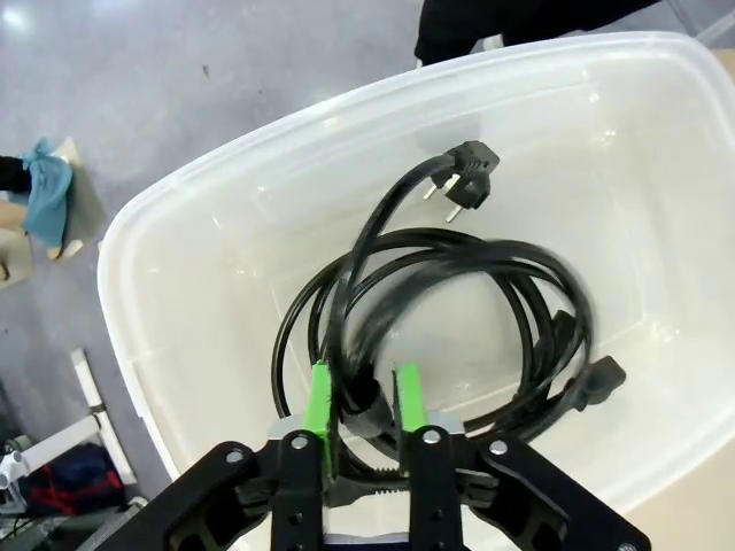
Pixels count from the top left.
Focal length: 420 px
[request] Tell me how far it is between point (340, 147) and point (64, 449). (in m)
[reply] 1.329 metres
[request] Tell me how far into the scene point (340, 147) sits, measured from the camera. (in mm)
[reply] 176 millimetres
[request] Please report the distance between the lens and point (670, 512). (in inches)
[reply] 10.6 inches
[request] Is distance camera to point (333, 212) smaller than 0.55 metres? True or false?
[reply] True
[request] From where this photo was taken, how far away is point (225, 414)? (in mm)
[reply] 213 millimetres
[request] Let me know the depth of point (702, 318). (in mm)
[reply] 213 millimetres
